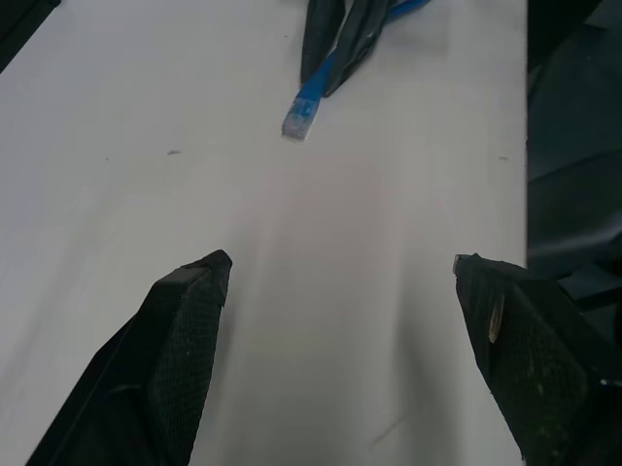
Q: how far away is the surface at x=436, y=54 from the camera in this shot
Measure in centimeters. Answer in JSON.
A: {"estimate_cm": 21.6}
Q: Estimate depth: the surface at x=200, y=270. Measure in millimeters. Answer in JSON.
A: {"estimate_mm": 89}
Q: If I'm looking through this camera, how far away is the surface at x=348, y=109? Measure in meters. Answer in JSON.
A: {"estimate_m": 0.197}
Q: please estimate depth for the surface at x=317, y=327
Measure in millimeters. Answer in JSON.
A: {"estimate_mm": 145}
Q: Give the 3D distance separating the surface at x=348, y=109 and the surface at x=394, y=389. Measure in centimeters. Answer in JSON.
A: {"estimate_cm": 13.5}
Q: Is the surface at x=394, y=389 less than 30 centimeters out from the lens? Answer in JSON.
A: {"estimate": true}
